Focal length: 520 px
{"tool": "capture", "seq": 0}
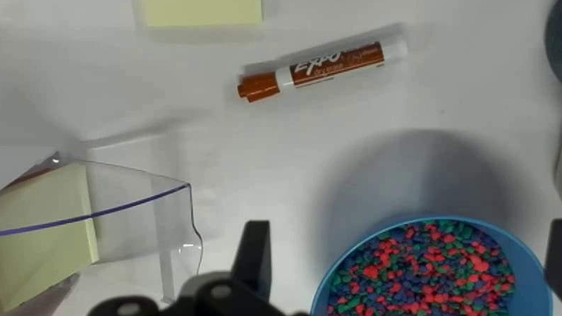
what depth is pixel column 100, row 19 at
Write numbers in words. Thirty-six centimetres
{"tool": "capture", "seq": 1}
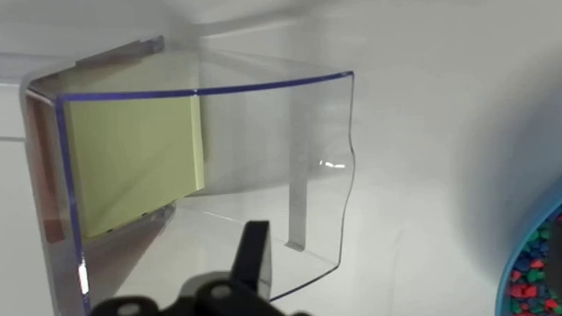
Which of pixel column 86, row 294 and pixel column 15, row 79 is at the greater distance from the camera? Pixel column 86, row 294
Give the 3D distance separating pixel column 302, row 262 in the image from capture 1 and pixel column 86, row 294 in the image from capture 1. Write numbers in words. Fifteen centimetres
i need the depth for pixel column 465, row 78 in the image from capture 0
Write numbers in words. Thirty-six centimetres
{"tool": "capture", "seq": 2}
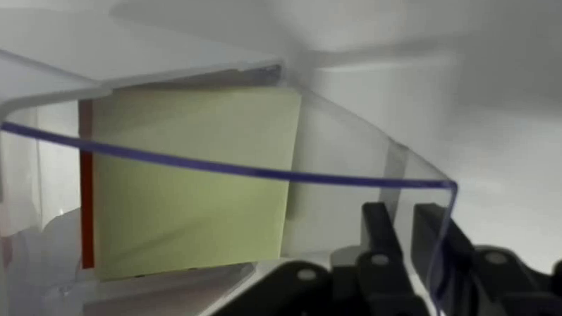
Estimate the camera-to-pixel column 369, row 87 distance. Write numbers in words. Twenty-one centimetres
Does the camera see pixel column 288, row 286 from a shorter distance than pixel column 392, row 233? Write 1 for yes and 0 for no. 1
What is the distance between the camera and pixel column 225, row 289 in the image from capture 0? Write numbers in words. Twelve centimetres
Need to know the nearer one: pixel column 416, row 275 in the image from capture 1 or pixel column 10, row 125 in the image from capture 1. Pixel column 10, row 125 in the image from capture 1
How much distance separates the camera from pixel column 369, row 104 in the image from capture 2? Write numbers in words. Twenty-two centimetres
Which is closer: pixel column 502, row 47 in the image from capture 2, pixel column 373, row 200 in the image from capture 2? Pixel column 502, row 47 in the image from capture 2
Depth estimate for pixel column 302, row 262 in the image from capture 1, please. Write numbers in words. Thirty-three centimetres
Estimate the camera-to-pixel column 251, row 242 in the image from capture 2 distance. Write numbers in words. Twenty-one centimetres
